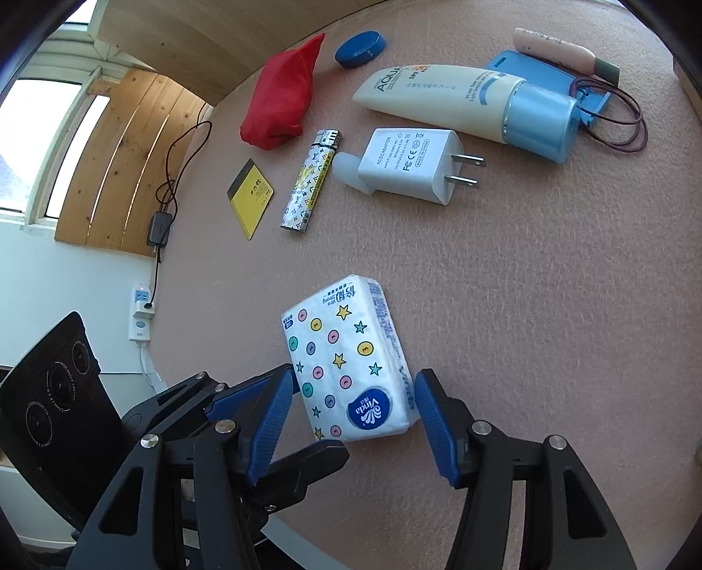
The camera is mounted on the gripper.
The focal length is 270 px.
Query: What's the range from the camera to the point at (526, 155)?
Result: around 9.5cm
Query: How far away does the point at (244, 287) sit from the point where this was shot?
Result: around 21.9cm
Query: Judging by depth only, is the point at (126, 286) nearer to the viewer than the point at (431, 471)?
Result: no
Query: Are the camera and the point at (431, 340) separated by more than 6cm?
Result: yes
Query: What's the camera's distance to the point at (299, 169)?
Result: around 19.1cm
Query: dist the point at (299, 169) to the point at (431, 471)?
Result: around 22.0cm
